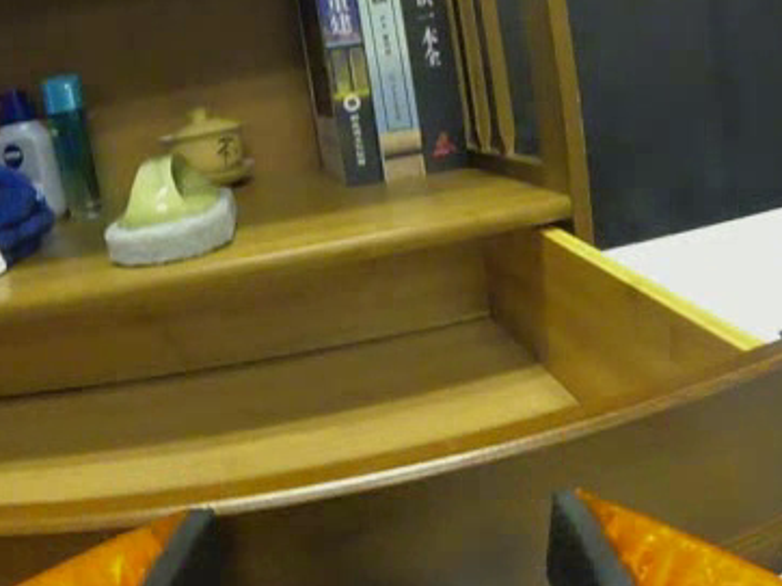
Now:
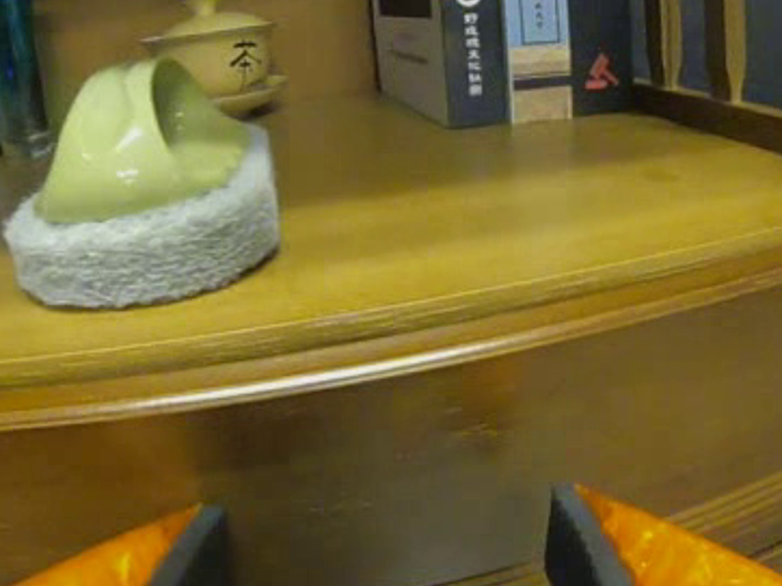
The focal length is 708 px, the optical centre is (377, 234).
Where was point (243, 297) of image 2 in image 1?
[219, 258]
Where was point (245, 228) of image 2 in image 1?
[214, 228]
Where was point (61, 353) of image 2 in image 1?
[136, 279]
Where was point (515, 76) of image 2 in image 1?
[385, 151]
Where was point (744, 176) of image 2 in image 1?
[487, 196]
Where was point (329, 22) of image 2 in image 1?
[284, 120]
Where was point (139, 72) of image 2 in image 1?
[163, 161]
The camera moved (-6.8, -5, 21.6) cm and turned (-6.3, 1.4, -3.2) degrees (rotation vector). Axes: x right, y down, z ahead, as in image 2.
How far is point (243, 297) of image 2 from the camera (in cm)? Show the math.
In image 1: (219, 258)
Lens distortion: too large to triangulate
Estimated depth ~ 16.7 cm
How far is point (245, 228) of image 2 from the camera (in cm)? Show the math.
In image 1: (214, 228)
Lens distortion: small
Without the rotation = (214, 228) rotated by (6.3, -1.4, 3.2) degrees = (197, 140)
Disparity in y = 140 - 228 = -88 px
Pixels from centre = 140 - 234 = -94 px
Depth = (focal length * move down - pixels from centre * move ahead) / disparity = (708 * (-5) - (-94) * 21.6) / (-88) = (-3540 - (-2030.4)) / (-88) = -1509.6 / (-88) = 17.2 cm
